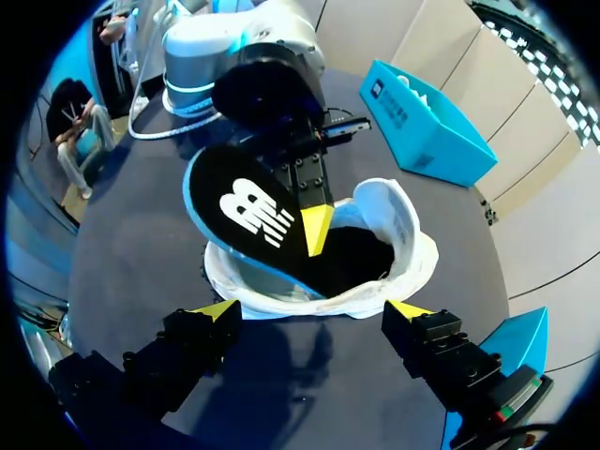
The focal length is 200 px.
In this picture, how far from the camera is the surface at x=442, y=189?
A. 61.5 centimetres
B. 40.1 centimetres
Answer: B
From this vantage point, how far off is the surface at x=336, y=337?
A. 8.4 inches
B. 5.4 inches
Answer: A
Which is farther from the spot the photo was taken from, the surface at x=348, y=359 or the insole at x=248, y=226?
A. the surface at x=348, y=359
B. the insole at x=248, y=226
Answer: A
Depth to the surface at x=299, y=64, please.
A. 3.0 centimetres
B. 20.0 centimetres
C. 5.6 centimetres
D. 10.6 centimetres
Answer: D
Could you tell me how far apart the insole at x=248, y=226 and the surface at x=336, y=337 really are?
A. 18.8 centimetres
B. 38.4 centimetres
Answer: A
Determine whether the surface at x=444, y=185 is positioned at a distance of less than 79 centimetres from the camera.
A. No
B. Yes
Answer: B
